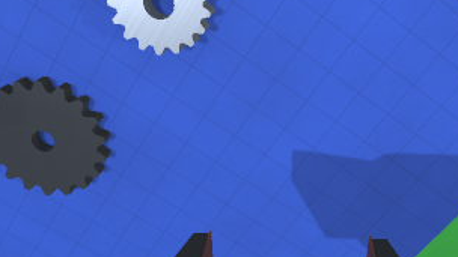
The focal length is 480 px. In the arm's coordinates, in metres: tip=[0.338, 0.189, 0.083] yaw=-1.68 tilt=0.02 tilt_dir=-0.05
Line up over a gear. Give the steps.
Gear: at (142, 6)
Spot straight below the gripper: (292, 144)
Offset right in the image ≈ -0.058 m
Offset up in the image ≈ 0.059 m
Image right, in the arm's axes = (cos(yaw), sin(yaw)) = (cos(-1.68), sin(-1.68)) = (-0.109, -0.994)
Image up, in the arm's axes = (-sin(yaw), cos(yaw)) = (0.994, -0.109)
Move = offset right × image right + offset up × image up = -0.058 × (-0.109, -0.994) + 0.059 × (0.994, -0.109) = (0.065, 0.051) m
Goal = tip + move = (0.338, 0.189) + (0.065, 0.051) = (0.403, 0.240) m
Distance to move = √(0.065² + 0.051²) = 0.083 m
Lined up before the move (within 0.02 m)? 0.083 ≥ 0.02, so no
